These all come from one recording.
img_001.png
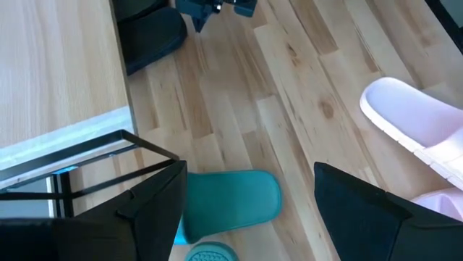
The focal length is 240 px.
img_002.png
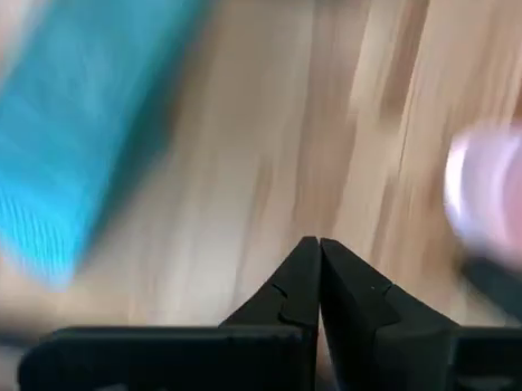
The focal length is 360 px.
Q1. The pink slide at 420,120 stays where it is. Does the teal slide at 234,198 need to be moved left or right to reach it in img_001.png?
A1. right

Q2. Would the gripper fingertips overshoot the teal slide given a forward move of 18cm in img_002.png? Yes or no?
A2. Yes

